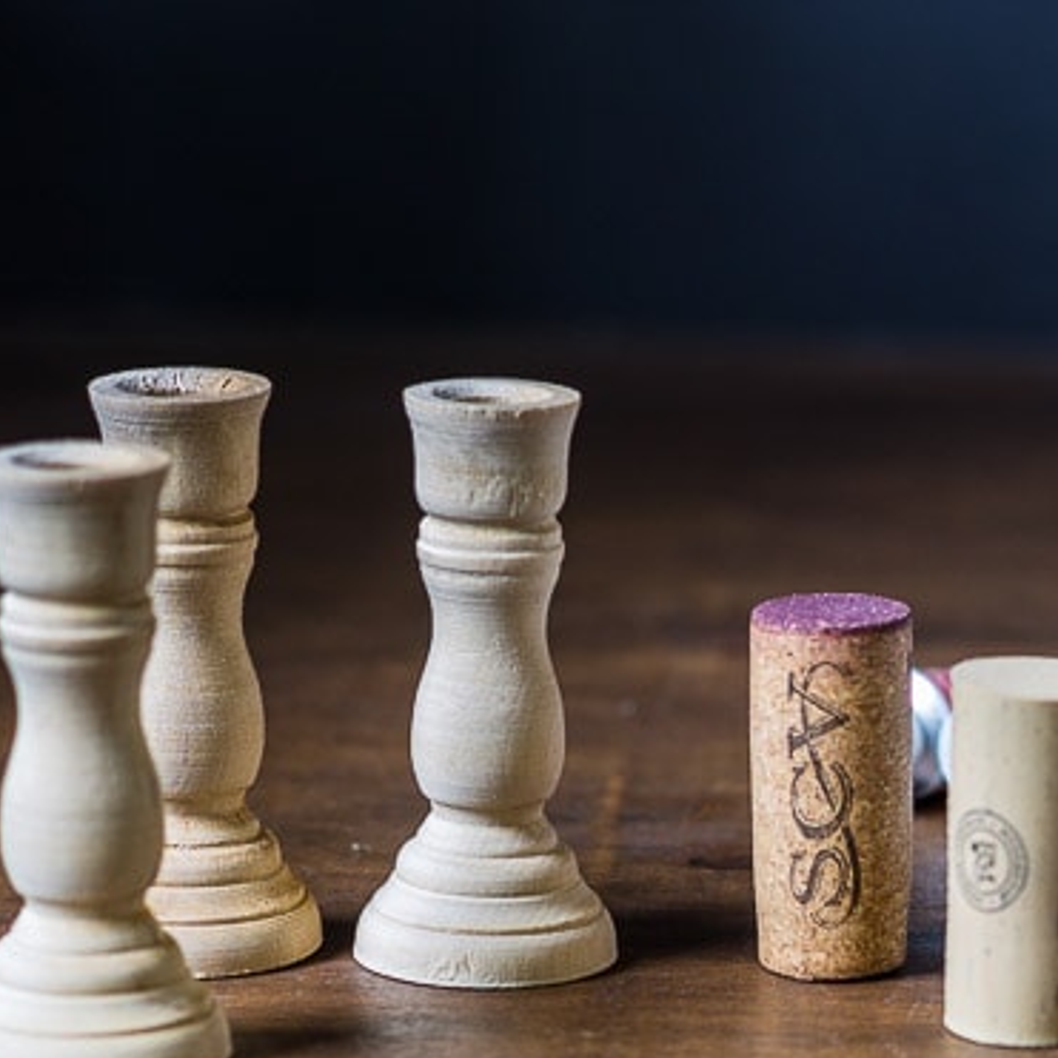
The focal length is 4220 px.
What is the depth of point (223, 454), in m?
0.485
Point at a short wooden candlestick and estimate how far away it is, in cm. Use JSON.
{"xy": [78, 797], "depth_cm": 45.6}
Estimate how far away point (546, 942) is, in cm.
50.2
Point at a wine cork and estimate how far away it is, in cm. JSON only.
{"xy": [1028, 851], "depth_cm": 47.2}
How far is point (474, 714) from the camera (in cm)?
48.9
